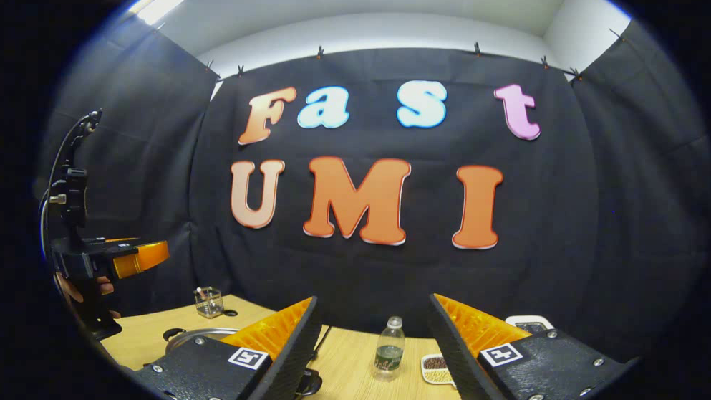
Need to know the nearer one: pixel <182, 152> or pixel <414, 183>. Pixel <414, 183>
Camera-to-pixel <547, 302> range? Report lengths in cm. Approximately 53.5 cm
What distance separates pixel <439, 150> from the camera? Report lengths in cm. Approximately 71.3 cm
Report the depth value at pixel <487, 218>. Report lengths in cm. Approximately 64.3 cm
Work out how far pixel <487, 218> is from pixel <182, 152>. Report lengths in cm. Approximately 139.9 cm
